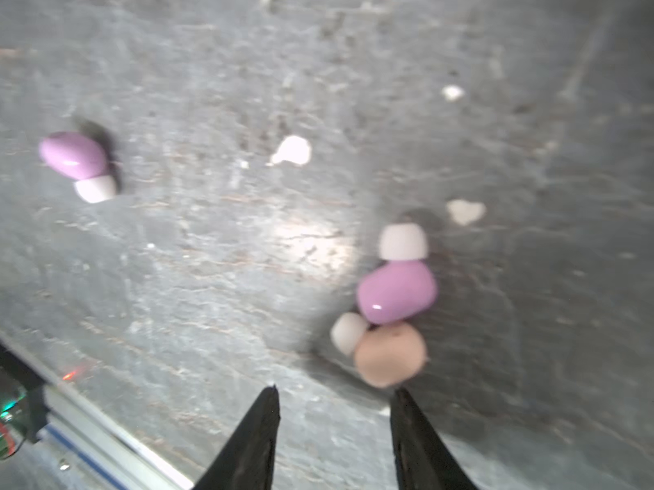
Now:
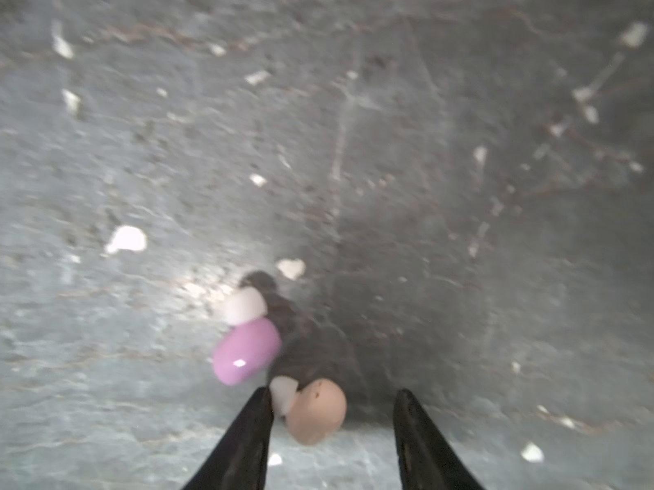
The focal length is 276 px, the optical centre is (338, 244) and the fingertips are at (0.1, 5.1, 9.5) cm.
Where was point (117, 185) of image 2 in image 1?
[294, 89]
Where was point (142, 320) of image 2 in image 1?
[290, 237]
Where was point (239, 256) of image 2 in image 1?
[405, 186]
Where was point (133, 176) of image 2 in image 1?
[310, 80]
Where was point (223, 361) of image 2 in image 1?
[364, 298]
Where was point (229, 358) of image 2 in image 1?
[371, 296]
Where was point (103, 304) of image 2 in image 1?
[260, 213]
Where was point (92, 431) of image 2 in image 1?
[233, 326]
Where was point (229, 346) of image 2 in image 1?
[373, 283]
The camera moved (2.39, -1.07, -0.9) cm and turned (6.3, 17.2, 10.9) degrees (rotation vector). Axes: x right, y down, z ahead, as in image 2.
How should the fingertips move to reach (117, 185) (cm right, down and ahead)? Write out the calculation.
In image 1: (294, 89)
Lens distortion: small
With the camera's turn undone = (294, 89) rotated by (-6.3, -17.2, -10.9) degrees = (179, 131)
Disparity in x = 179 − 117 = 62 px
Pixels from centre = 179 − 338 = -159 px
Depth = (focal length × move right − pixels from centre × move ahead) ÷ disparity = (276 × 2.39 − (-159) × (-0.9)) ÷ 62 = (659.64 − 143.1) ÷ 62 = 516.54 ÷ 62 = 8.3 cm
Right of the camera = (x − centre x) × depth ÷ focal length = (117 − 338) × 8.3 ÷ 276 = -6.6 cm
Down from the camera = (y − centre y) × depth ÷ focal length = (185 − 244) × 8.3 ÷ 276 = -1.8 cm
From the fingertips = (right, down, depth) − fingertips = (-6.6, -1.8, 8.3) − (0.1, 5.1, 9.5) = (-6.7, -6.9, -1.2) cm
Between the fingers? no
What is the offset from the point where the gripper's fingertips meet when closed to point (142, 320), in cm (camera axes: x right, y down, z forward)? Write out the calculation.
In image 1: (290, 237)
Lens distortion: small
With the camera's turn undone = (290, 237) rotated by (-6.3, -17.2, -10.9) degrees = (199, 287)
Disparity in x = 199 − 142 = 57 px
Pixels from centre = 199 − 338 = -139 px
Depth = (focal length × move right − pixels from centre × move ahead) ÷ disparity = (276 × 2.39 − (-139) × (-0.9)) ÷ 57 = (659.64 − 125.1) ÷ 57 = 534.54 ÷ 57 = 9.4 cm
Right of the camera ≈ -6.7 cm
Down from the camera ≈ 2.4 cm
From the fingertips = (right, down, depth) − fingertips = (-6.7, 2.4, 9.4) − (0.1, 5.1, 9.5) = (-6.8, -2.7, -0.1) cm
Between the fingers? no
